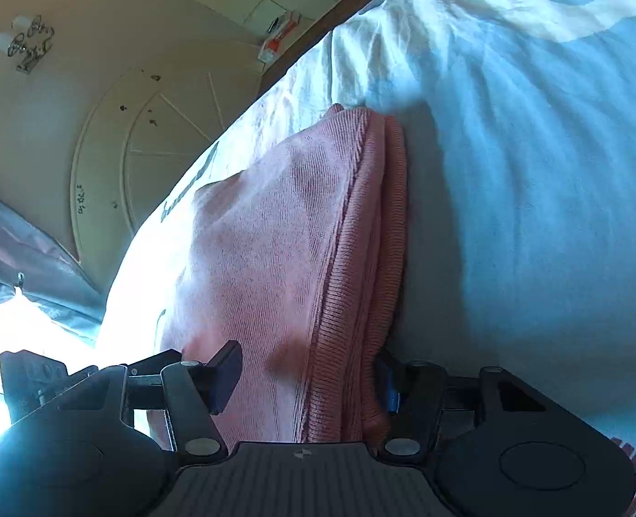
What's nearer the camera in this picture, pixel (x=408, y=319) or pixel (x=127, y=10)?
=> Pixel (x=408, y=319)
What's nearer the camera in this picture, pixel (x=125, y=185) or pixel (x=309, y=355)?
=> Pixel (x=309, y=355)
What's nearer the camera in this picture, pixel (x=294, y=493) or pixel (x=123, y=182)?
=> Pixel (x=294, y=493)
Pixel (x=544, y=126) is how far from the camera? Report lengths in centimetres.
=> 11.2 cm
